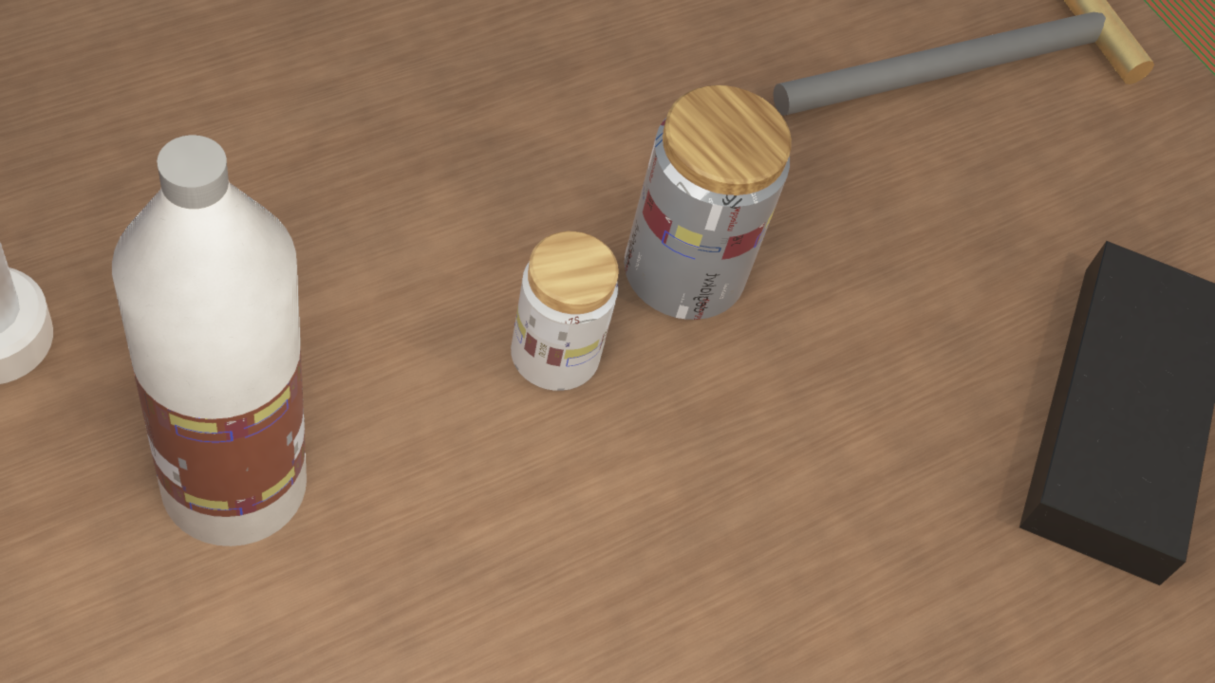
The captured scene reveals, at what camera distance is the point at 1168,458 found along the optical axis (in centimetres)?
100.1

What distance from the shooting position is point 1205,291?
3.557 ft

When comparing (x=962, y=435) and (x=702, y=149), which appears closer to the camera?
(x=702, y=149)

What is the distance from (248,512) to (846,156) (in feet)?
1.752

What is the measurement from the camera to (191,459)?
82.5 centimetres

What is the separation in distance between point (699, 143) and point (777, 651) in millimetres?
316

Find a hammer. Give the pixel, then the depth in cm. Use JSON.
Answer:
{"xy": [975, 57], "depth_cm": 120.4}

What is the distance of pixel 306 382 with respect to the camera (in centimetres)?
98.3

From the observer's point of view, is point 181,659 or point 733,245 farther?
point 733,245

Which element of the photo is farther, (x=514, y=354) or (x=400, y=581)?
(x=514, y=354)

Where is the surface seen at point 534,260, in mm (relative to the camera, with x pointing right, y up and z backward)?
(-45, 50, -931)

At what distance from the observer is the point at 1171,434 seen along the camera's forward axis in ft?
3.320

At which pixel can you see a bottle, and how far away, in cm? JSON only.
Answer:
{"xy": [214, 348], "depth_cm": 73.1}

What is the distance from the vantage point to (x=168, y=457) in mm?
837

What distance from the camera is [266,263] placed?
726 millimetres

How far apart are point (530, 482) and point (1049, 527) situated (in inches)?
13.34

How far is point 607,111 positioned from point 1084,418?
41.2cm

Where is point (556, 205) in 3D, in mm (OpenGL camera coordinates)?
(-36, 98, -1091)

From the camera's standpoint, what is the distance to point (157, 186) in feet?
3.443
